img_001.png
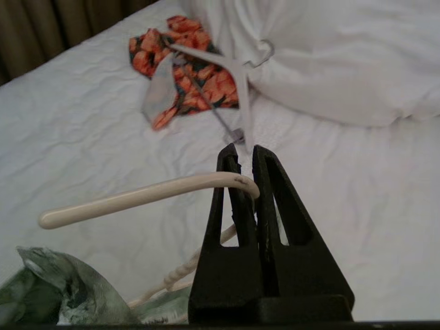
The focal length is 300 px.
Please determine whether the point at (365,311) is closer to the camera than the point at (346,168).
Yes.
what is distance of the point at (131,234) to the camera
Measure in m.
0.565m.
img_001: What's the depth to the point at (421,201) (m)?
0.657m.
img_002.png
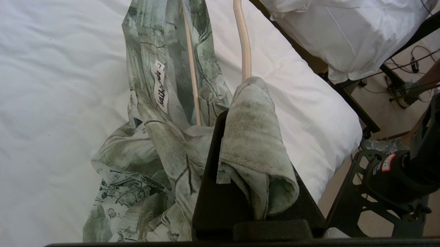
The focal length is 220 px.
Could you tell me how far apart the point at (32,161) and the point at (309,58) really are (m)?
1.157m.
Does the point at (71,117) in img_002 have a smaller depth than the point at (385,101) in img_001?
Yes.
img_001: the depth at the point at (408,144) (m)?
0.769m.
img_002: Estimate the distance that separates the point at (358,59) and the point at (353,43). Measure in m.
0.071m.
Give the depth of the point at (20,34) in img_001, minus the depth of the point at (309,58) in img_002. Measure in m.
0.224m.
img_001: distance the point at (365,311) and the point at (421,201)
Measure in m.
0.312m.
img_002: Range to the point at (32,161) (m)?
0.286m.
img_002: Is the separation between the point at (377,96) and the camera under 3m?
Yes.
